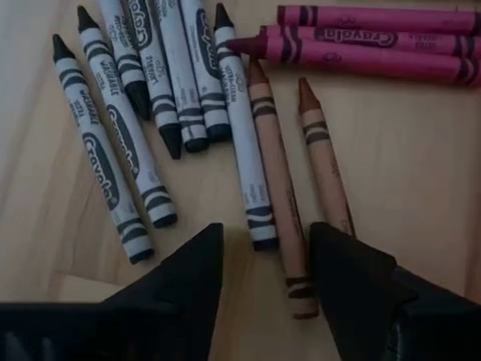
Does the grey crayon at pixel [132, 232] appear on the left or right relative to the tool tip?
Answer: left
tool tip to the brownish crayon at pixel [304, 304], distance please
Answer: roughly 0.9 in
